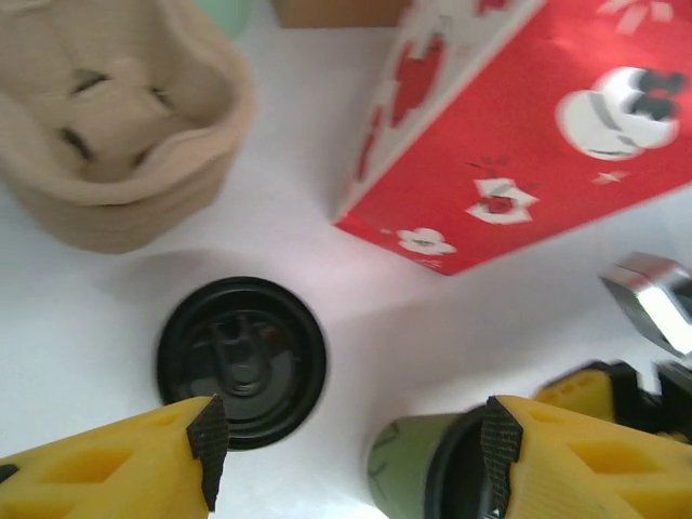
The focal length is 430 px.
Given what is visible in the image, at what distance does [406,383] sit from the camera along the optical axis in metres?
0.314

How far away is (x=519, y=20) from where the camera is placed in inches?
5.72

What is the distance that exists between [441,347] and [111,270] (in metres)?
0.239

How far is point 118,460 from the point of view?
7.2 centimetres

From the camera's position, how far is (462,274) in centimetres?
36.0

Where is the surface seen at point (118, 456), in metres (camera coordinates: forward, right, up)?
(0.072, -0.039, -0.034)

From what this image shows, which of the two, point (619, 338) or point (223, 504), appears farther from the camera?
point (619, 338)

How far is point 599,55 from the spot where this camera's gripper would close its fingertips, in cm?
14.5

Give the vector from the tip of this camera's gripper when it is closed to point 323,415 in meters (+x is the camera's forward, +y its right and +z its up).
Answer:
(0.191, -0.017, -0.070)

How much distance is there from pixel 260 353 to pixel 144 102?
15.1cm

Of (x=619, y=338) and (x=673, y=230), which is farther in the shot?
(x=673, y=230)

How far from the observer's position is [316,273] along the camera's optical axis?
31.0 cm

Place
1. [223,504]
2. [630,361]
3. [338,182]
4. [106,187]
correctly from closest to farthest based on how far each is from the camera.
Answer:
[106,187] → [223,504] → [338,182] → [630,361]

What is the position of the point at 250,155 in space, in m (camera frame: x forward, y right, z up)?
(0.315, -0.071, 0.077)

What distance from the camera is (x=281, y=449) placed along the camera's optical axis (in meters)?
0.269

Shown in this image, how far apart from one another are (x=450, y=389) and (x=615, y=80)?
0.791ft

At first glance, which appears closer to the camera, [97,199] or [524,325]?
[97,199]

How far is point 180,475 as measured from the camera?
0.236 feet

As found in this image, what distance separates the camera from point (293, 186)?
32.1 centimetres

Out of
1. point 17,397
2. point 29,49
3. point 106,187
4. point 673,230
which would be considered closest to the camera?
point 106,187

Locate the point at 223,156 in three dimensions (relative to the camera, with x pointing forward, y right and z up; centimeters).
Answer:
(20.4, -5.9, 4.9)

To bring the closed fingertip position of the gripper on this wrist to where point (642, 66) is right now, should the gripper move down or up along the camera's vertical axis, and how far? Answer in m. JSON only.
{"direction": "up", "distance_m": 0.101}

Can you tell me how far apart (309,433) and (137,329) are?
0.416ft

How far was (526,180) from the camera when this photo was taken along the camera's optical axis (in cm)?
20.6

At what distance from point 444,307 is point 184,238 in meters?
0.204

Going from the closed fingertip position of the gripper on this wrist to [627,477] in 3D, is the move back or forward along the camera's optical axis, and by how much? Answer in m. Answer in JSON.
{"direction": "back", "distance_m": 0.035}

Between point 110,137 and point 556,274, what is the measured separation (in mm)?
378
